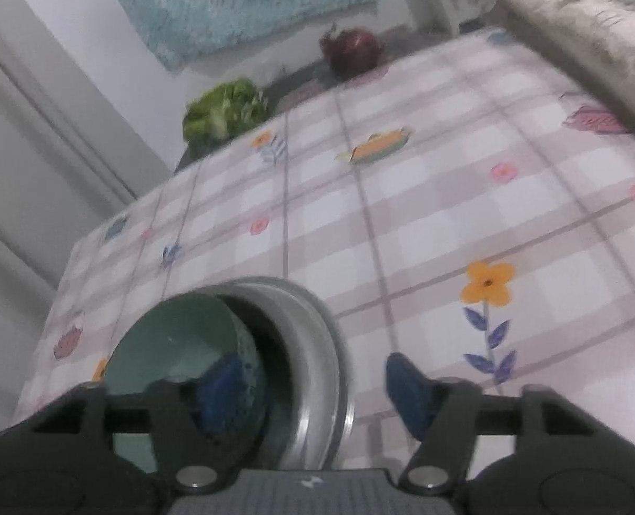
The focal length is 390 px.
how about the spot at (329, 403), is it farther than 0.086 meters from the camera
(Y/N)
Y
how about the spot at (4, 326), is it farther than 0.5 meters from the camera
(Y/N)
Y
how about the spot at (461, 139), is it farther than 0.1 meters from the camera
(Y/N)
Y
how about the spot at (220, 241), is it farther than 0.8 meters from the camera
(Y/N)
N
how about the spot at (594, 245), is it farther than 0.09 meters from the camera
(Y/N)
Y
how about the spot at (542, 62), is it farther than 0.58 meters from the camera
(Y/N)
N
